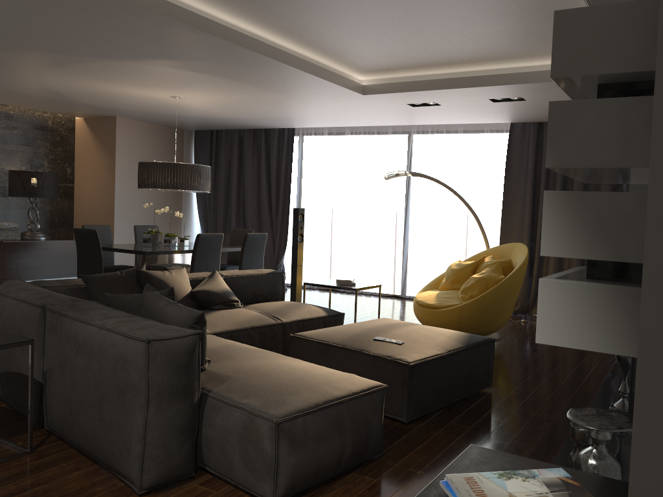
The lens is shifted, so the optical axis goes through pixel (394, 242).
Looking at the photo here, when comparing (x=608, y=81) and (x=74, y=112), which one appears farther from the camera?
(x=74, y=112)

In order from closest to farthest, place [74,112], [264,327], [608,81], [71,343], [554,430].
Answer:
1. [608,81]
2. [71,343]
3. [554,430]
4. [264,327]
5. [74,112]

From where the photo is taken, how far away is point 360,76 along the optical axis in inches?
236

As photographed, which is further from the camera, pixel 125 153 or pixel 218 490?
pixel 125 153

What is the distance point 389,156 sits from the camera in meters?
8.51

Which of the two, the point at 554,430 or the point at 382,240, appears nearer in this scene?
the point at 554,430

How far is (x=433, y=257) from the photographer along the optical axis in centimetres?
836

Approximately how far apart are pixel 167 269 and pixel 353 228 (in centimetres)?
302

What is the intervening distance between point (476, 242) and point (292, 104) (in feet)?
10.3

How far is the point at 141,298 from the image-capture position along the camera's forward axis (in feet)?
10.1

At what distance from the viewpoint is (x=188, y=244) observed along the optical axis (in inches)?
271

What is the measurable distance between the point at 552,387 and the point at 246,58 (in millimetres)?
3624

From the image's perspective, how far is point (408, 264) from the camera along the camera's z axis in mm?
8475

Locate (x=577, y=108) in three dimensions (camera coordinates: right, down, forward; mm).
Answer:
(364, -266, 1127)

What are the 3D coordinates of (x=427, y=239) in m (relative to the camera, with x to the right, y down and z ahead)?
(0.49, -0.05, 8.34)

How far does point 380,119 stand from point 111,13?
4.11 meters

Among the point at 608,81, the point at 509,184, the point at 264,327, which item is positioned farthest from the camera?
the point at 509,184

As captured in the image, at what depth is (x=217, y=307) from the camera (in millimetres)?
4369

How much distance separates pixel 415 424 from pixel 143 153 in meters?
7.14

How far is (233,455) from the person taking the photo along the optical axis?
246 centimetres

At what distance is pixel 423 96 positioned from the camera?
19.6 ft

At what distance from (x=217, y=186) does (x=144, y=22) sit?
5811 mm

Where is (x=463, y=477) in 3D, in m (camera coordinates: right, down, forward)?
(0.17, 0.58, 1.42)
